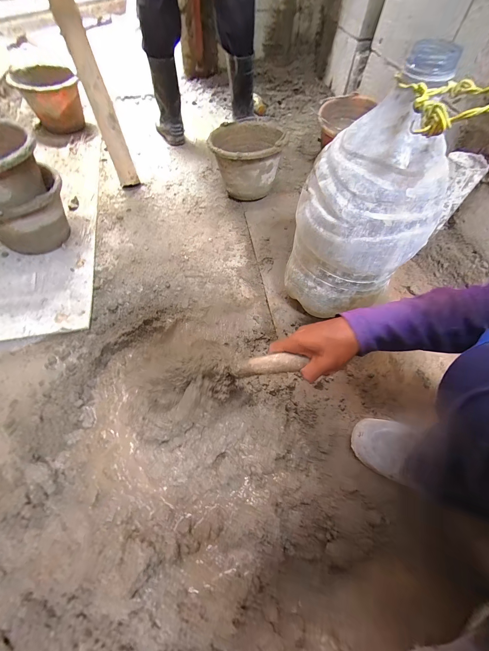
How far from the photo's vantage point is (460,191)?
1.900 ft

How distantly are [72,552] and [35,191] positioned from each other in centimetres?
71.6

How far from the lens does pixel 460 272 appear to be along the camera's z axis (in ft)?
2.333

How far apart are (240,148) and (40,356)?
2.713ft

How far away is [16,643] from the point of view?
35.9 centimetres

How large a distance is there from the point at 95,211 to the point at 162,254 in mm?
279

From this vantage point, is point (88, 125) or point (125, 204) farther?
point (88, 125)

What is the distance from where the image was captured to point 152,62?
83.9 cm

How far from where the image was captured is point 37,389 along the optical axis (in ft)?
1.733

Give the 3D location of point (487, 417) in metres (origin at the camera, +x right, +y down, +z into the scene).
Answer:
(0.186, 0.071, 0.195)

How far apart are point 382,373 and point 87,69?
1091 mm

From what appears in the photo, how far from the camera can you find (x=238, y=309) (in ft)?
2.163

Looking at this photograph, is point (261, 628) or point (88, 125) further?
point (88, 125)

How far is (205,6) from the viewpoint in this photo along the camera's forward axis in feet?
3.318

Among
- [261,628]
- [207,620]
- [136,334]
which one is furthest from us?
[136,334]

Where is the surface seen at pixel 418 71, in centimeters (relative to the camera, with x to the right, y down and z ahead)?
(19.7, -28.8, 28.7)

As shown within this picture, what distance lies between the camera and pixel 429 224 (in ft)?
1.260

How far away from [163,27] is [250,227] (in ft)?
2.311

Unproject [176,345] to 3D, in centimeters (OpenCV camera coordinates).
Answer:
(-15.3, 4.6, 57.1)

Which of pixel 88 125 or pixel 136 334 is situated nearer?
pixel 136 334

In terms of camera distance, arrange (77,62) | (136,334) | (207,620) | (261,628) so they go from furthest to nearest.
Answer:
(77,62)
(136,334)
(261,628)
(207,620)

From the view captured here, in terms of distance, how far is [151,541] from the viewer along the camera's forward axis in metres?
0.360

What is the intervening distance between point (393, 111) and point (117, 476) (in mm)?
640
